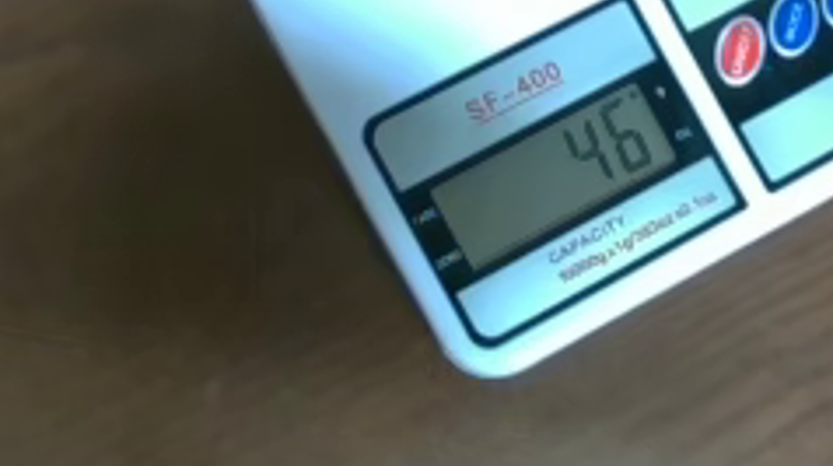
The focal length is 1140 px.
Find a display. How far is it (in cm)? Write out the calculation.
Location: (600, 152)
Endpoints: (451, 228), (656, 121)
Apparent size = sqrt((656 - 451)^2 + (228 - 121)^2) = 231 px
True size ≈ 5.1 cm
Depth = focal length * true size / apparent size = 1140 * 5.1 / 231 = 25.2 cm
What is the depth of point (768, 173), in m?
0.254
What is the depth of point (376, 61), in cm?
24.5
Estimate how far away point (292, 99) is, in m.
0.265
